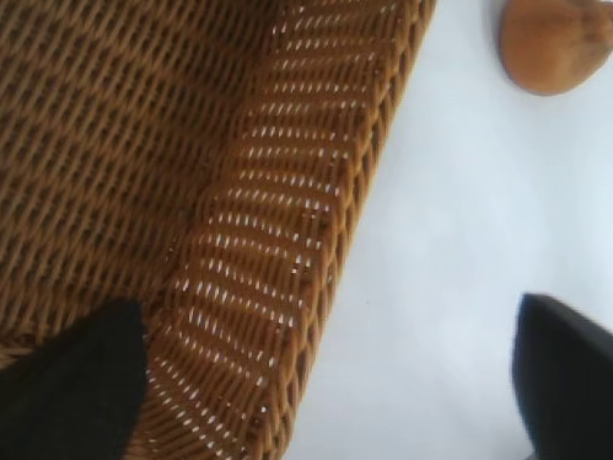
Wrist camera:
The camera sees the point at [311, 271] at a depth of 24.7 centimeters.
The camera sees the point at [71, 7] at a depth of 26.1 centimeters.
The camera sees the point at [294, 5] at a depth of 31.0 centimeters.
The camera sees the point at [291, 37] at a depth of 30.6 centimeters.
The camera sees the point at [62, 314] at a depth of 26.8 centimeters.
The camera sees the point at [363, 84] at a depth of 26.4 centimeters.
